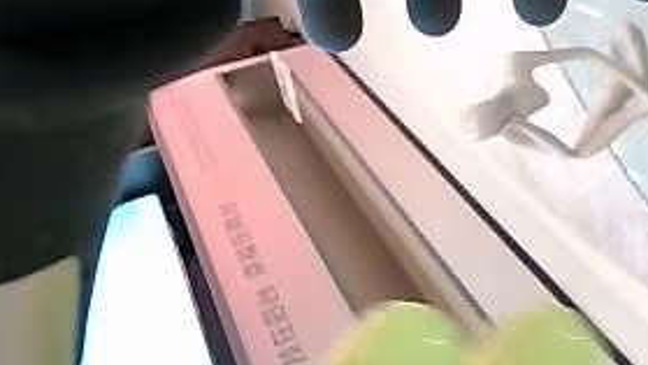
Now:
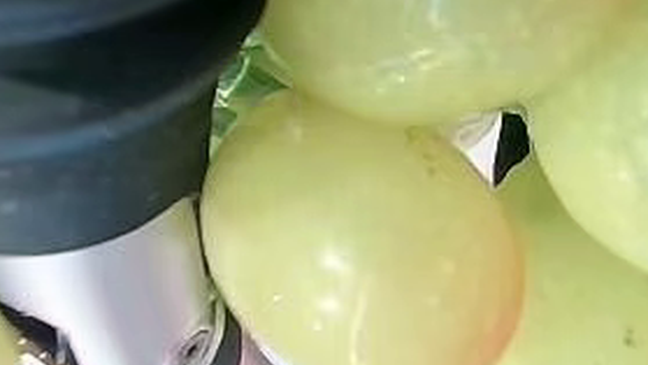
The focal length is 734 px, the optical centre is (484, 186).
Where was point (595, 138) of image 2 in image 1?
moved
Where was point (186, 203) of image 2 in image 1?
moved
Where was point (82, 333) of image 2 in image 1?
on the gripper
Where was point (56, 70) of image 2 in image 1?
on the gripper
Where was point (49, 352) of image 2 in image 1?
on the gripper
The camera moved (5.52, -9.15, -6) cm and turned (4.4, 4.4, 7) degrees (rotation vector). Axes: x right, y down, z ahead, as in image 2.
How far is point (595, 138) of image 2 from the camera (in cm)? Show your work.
Same point in image 1: it moved, so can't triangulate
Estimated depth ≈ 7.3 cm
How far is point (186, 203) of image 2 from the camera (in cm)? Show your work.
Same point in image 1: it moved, so can't triangulate
Estimated depth ≈ 7.5 cm
